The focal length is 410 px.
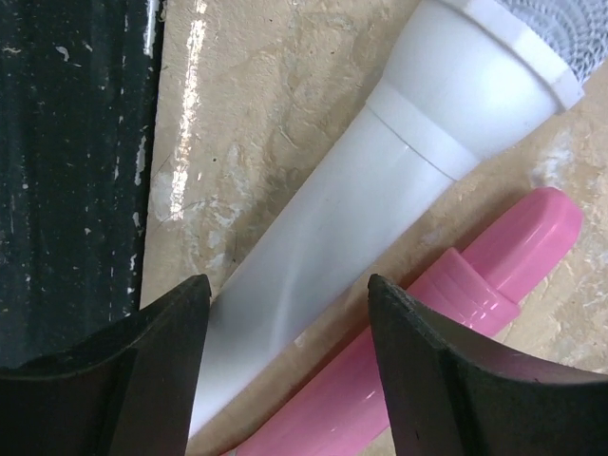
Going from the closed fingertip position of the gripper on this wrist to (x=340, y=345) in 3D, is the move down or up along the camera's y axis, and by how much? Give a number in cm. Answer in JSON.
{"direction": "down", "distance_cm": 2.3}

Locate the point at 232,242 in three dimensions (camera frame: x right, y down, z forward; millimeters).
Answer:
(-29, 6, 163)

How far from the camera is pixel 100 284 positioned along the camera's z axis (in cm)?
17.0

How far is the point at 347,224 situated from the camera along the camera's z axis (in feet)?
0.39

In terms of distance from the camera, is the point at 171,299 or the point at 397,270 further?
the point at 397,270

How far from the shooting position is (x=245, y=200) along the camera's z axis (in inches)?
6.15

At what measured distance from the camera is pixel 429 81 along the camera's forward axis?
103 millimetres

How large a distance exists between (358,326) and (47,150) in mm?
140

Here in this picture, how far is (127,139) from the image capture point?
146 millimetres

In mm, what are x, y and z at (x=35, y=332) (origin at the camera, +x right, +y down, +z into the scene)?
(-120, 47, 179)

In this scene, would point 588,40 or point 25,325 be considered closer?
point 588,40

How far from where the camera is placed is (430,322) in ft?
0.33

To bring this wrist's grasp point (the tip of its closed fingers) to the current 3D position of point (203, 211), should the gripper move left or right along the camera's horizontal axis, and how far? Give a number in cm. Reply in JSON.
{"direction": "left", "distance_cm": 3.2}

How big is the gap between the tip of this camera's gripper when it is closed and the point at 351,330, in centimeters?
4.3

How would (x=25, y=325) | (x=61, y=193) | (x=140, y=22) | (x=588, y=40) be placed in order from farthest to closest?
(x=25, y=325), (x=61, y=193), (x=140, y=22), (x=588, y=40)

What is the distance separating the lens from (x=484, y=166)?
0.15m

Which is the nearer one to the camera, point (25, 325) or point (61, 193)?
point (61, 193)

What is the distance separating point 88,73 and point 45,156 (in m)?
0.04

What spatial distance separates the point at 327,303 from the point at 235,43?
9.0cm

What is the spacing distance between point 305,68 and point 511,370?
10.7 centimetres

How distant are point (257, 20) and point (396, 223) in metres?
0.08

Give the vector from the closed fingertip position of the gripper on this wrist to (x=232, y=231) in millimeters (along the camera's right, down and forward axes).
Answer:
(-22, -27, 14)

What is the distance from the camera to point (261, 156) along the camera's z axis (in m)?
0.15

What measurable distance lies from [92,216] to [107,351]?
9.6 centimetres

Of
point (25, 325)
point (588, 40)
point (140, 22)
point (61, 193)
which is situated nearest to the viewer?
point (588, 40)

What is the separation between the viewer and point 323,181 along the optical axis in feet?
0.40

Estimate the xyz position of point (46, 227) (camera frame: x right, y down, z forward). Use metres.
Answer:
(-0.103, 0.000, 0.160)
